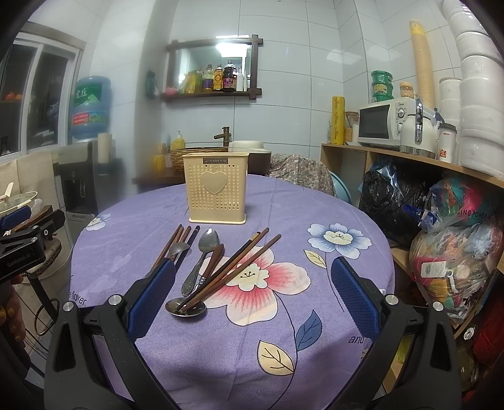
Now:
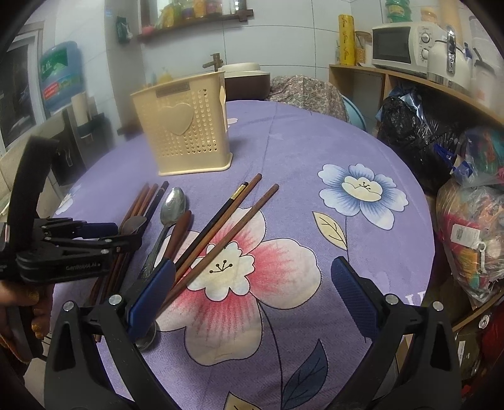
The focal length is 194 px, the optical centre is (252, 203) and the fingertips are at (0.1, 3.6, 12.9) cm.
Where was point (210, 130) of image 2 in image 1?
[236, 194]
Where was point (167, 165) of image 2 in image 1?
[198, 215]
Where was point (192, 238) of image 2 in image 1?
[225, 260]
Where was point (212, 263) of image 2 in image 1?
[241, 273]
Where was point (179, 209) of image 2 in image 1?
[215, 241]
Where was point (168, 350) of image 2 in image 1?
[213, 319]
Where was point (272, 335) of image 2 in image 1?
[284, 307]
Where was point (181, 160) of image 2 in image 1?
[211, 212]
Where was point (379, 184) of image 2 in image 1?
[350, 235]
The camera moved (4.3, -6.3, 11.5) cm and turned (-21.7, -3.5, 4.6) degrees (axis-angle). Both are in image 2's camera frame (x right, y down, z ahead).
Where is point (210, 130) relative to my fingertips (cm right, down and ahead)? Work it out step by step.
Same point in image 1: (236, 194)
Lens distortion: too large to triangulate
Depth ≈ 26.2 cm
Right of the camera ≈ -6.1 cm
Down from the camera ≈ -10.5 cm
From the fingertips = (right, down, depth) - fingertips = (-6.1, -10.5, 26.2) - (0.1, 3.6, 12.9) = (-6.2, -14.1, 13.3) cm
Would closing now pinch that exact spot? no
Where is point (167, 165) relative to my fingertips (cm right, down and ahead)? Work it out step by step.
Same point in image 1: (198, 215)
Lens distortion: too large to triangulate
Depth ≈ 30.2 cm
Right of the camera ≈ -14.4 cm
Down from the camera ≈ -6.4 cm
From the fingertips = (right, down, depth) - fingertips = (-14.4, -6.4, 30.2) - (0.1, 3.6, 12.9) = (-14.5, -10.0, 17.3) cm
Would closing now pinch that exact spot? no
